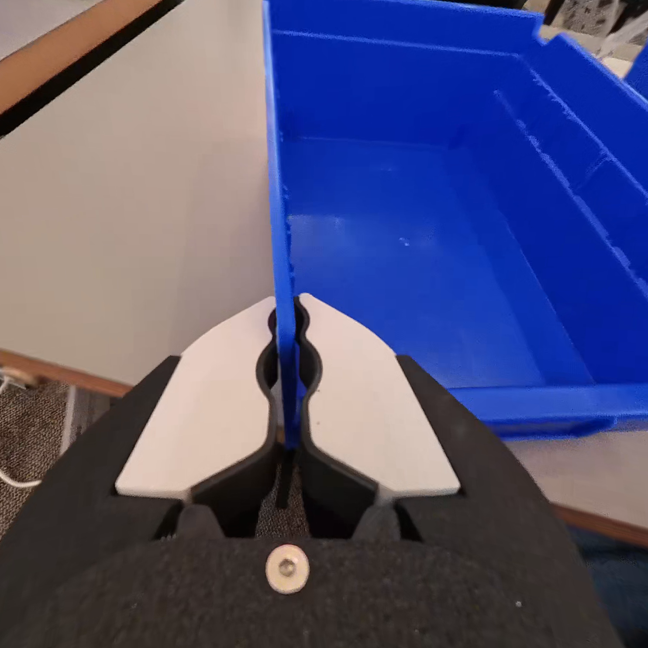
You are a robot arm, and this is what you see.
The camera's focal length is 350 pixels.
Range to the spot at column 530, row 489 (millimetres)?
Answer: 67 mm.
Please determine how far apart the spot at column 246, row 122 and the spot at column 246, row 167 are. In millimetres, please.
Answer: 70 mm.
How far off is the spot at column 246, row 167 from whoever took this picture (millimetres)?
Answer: 291 mm.
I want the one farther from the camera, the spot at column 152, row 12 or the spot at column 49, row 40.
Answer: The spot at column 152, row 12.
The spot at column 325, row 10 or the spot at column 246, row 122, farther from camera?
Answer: The spot at column 246, row 122.
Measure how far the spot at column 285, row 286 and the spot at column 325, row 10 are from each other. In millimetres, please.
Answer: 254 mm.
